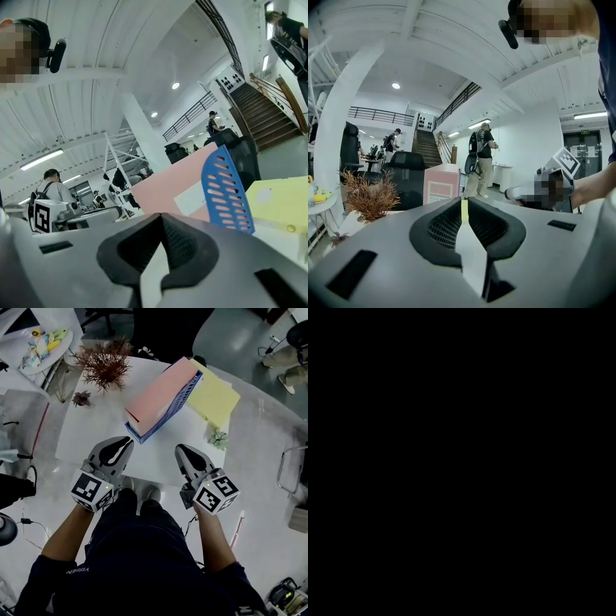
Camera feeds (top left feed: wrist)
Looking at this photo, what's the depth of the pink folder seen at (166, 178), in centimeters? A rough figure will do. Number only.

20

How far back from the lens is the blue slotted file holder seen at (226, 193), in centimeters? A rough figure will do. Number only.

19

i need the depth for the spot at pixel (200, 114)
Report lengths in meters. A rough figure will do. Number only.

5.43

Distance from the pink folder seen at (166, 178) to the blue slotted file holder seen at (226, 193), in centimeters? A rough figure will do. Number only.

15

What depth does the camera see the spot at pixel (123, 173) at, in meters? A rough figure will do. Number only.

1.38

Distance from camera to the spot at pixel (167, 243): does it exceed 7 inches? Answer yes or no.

No

